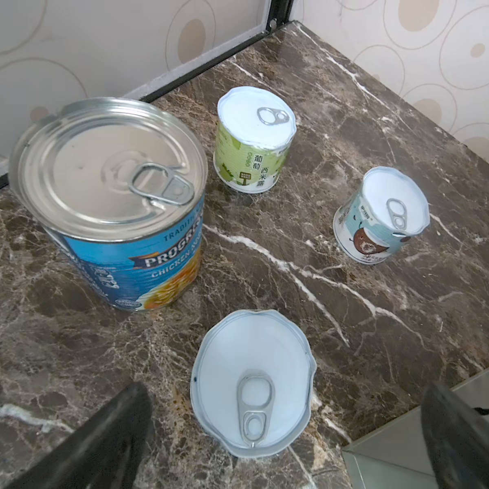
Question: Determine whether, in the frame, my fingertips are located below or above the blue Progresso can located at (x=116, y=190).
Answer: below

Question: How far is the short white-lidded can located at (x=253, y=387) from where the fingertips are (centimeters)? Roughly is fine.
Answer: 7

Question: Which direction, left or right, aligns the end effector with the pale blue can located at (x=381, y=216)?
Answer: right

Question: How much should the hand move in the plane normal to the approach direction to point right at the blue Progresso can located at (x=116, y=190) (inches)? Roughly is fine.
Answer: left: 3, up: 2

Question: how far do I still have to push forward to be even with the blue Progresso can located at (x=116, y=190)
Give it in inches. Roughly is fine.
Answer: 3

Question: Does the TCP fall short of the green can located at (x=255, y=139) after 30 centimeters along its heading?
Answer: no

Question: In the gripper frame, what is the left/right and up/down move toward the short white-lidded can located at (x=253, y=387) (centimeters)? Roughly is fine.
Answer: left: 2, down: 5

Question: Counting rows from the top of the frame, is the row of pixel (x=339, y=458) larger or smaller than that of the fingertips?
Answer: larger

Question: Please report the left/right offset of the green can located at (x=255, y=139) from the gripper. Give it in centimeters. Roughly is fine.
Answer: left: 2

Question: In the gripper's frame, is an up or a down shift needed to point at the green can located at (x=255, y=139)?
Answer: up

